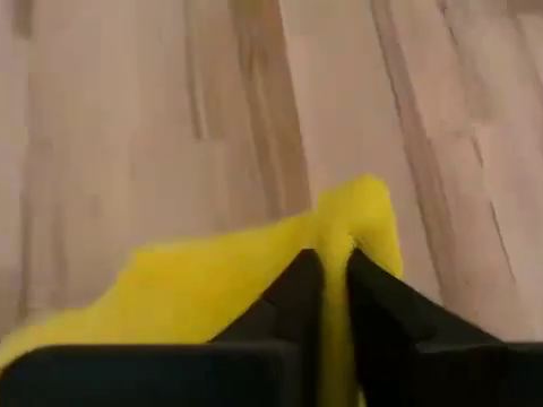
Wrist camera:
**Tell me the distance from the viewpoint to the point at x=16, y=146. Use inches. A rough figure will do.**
7 inches

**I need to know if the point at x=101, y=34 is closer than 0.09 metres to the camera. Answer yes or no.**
no

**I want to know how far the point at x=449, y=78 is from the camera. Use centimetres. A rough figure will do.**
25 centimetres

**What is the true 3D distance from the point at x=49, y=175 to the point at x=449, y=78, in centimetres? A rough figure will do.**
25 centimetres

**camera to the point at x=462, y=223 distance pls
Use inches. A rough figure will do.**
8 inches

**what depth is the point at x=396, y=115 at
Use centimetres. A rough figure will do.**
23 centimetres

